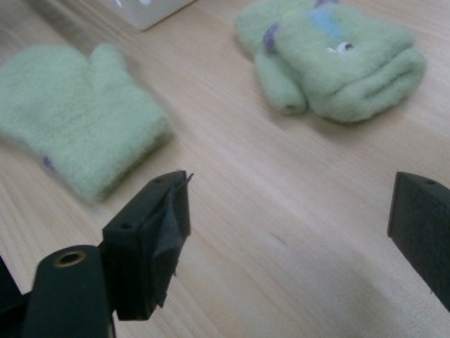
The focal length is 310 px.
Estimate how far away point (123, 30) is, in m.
0.234
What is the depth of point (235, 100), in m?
0.182
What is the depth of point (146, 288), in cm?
6.8
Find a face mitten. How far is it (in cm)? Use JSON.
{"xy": [341, 64], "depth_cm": 15.6}
